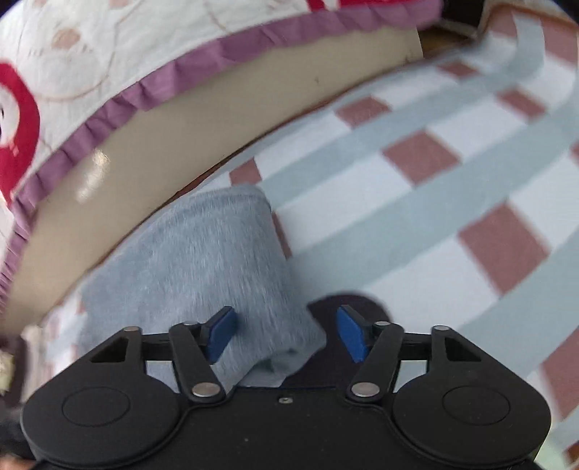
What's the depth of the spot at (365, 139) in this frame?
293 millimeters
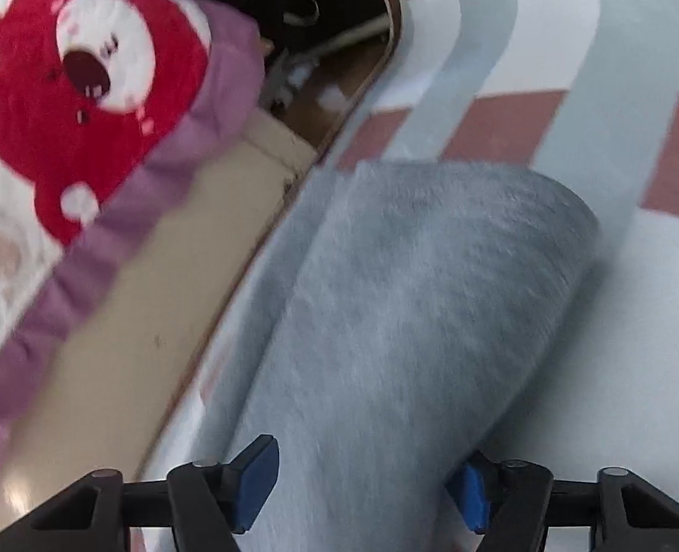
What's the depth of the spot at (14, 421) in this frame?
292 millimeters
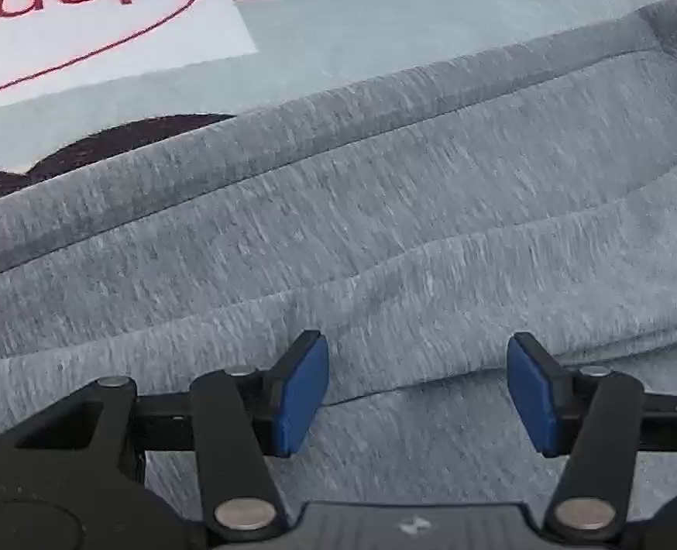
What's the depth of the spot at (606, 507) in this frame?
61 millimeters
